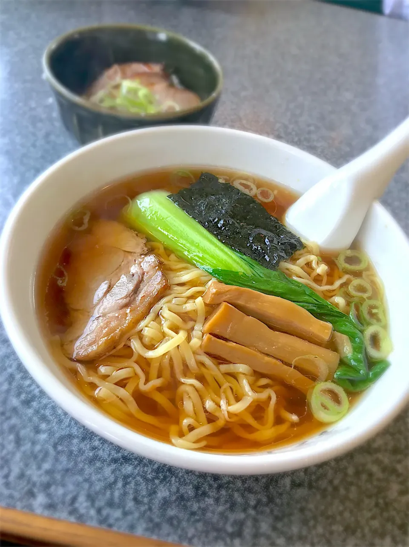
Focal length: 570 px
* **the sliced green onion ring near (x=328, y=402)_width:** 2 cm
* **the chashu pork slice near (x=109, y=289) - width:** 5 cm
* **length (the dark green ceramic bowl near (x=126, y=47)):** 12 cm
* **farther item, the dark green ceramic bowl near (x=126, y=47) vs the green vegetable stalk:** the dark green ceramic bowl
